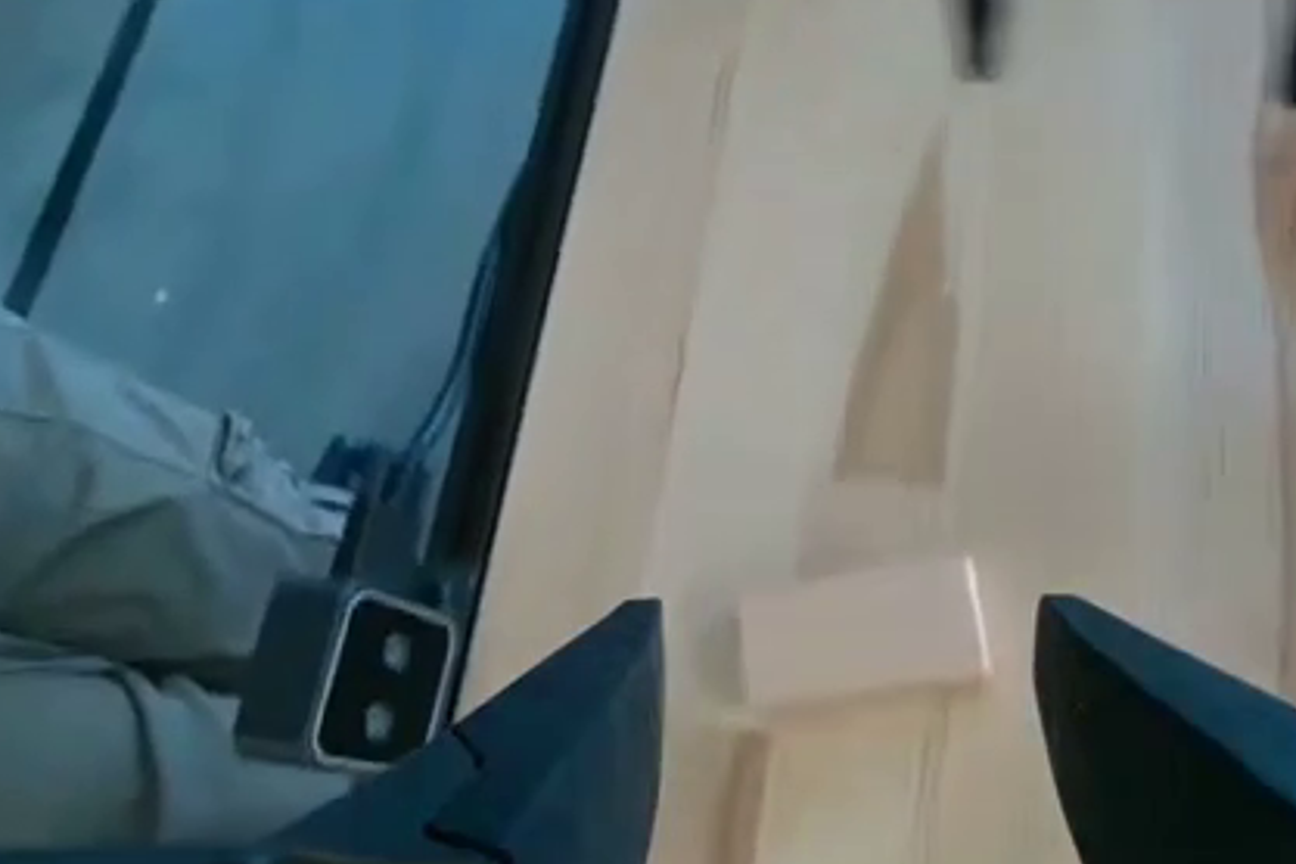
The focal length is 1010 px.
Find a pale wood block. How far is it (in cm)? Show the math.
Position in the image: (874, 632)
Endpoints: (745, 649), (979, 617)
Apparent size = √((979 − 745)² + (649 − 617)²) = 236 px
Physical size ≈ 6.0 cm
Distance from the camera = focal length × physical size / apparent size = 1010 × 6.0 / 236 = 25.7 cm
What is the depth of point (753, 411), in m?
0.30
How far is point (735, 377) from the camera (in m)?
0.30
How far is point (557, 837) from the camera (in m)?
0.07
